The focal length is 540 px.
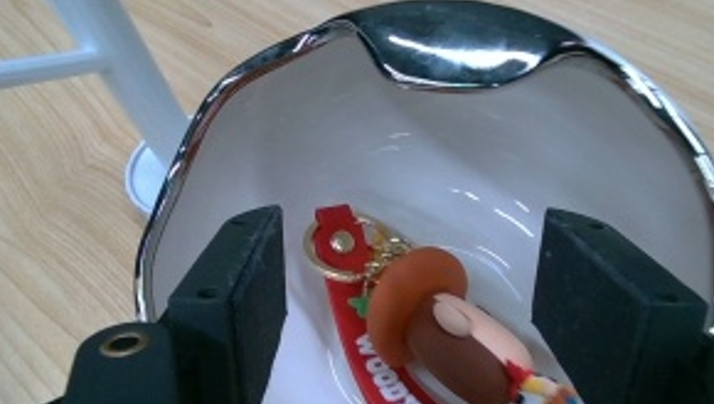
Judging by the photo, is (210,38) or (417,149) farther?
(210,38)

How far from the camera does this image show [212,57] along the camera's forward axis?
11.85 inches

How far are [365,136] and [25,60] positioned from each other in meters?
0.100

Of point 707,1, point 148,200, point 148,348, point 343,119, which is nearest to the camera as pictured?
point 148,348

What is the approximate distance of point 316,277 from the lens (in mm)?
173

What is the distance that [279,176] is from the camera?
16.6 centimetres

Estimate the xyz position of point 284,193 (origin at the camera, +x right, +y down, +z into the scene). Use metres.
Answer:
(-0.023, -0.003, 0.171)

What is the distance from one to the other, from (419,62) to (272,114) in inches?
2.05

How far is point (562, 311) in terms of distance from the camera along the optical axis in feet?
0.297

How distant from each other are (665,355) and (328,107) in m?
0.111

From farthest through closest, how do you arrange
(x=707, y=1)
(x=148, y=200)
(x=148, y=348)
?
1. (x=707, y=1)
2. (x=148, y=200)
3. (x=148, y=348)

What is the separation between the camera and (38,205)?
0.261 metres

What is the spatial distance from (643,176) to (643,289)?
0.060 meters

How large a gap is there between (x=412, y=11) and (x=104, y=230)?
0.624ft

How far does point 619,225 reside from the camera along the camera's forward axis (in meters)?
0.134

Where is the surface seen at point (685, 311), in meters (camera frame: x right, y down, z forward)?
(0.043, 0.014, 0.069)

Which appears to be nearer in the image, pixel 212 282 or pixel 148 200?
pixel 212 282

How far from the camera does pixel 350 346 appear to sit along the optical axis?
153 millimetres

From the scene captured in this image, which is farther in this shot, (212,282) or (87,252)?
(87,252)

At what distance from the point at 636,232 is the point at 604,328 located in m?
0.060

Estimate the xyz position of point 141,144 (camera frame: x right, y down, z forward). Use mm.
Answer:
(-100, -27, 252)

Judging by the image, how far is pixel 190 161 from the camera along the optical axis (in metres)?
0.139

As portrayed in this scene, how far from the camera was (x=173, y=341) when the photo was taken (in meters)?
0.073
